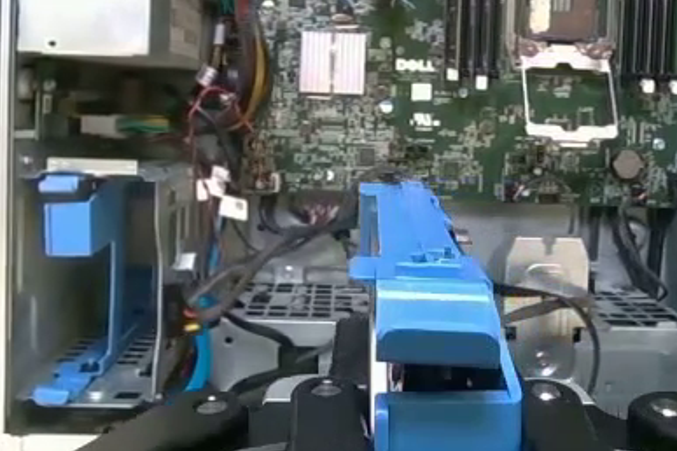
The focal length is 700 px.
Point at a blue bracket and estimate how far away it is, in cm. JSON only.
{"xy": [448, 444], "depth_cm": 10.5}
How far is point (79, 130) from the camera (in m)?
0.374
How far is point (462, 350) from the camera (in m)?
0.109
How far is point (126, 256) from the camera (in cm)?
39.9
